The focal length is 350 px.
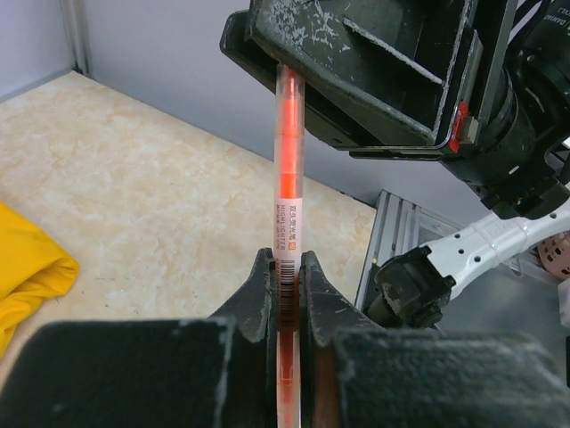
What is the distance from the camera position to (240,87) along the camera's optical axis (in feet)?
2.277

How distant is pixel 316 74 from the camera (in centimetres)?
10.6

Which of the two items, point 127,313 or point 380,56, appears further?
point 127,313

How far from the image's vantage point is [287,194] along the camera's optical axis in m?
0.118

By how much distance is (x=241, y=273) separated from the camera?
52.0 centimetres

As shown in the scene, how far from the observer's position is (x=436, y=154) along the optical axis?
145 millimetres

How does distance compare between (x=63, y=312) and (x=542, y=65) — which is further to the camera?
(x=63, y=312)

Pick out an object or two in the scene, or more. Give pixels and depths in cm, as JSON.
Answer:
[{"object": "orange pen", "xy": [287, 170], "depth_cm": 11.8}]

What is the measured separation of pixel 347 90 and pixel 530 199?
0.194m

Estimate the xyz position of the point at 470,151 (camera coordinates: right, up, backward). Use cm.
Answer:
(10.2, 3.6, -19.5)

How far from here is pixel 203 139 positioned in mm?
701

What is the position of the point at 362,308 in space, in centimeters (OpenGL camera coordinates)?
(11.2, -14.4, -53.3)

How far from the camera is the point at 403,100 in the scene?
0.440ft

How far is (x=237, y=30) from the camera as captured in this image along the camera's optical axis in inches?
4.13

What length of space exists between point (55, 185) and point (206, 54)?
361mm

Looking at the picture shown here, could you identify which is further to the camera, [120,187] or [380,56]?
[120,187]

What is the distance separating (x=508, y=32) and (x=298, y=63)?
9.9 cm

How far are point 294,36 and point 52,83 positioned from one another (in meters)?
0.786
